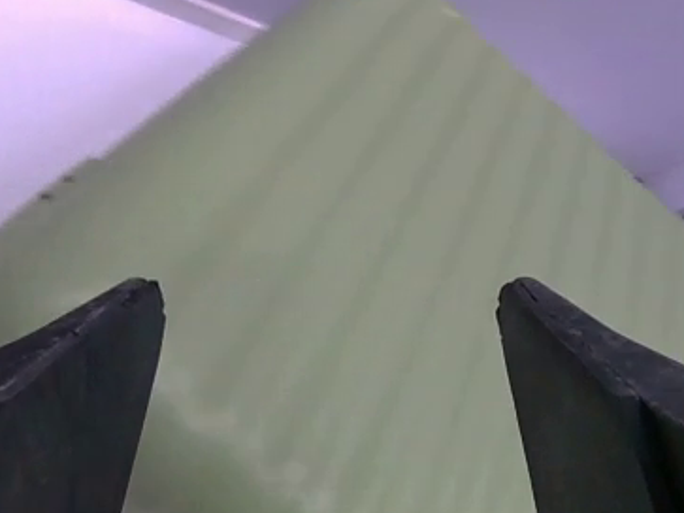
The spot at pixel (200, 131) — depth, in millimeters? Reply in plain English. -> The spot at pixel (200, 131) sits 308 mm from the camera.
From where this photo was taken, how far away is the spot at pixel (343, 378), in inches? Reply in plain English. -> From where the picture was taken, the spot at pixel (343, 378) is about 11.8 in away.
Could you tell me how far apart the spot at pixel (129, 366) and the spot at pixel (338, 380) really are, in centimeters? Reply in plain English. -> The distance separating the spot at pixel (129, 366) and the spot at pixel (338, 380) is roughly 16.6 cm.
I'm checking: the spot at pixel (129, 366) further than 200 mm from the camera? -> No
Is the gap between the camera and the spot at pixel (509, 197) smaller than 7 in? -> No
